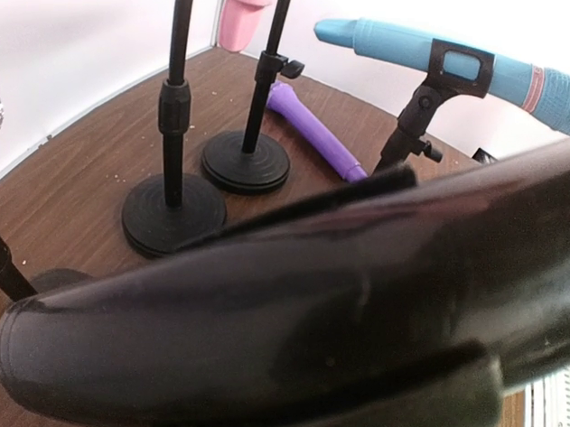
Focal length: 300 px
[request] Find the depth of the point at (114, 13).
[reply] ~35.5 centimeters
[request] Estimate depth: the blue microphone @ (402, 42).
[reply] ~17.9 centimeters
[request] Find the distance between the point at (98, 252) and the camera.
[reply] ~25.2 centimeters
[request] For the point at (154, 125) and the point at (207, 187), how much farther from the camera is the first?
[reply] ~7.8 centimeters
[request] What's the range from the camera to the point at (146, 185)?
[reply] ~29.8 centimeters
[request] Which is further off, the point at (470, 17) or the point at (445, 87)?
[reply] The point at (470, 17)
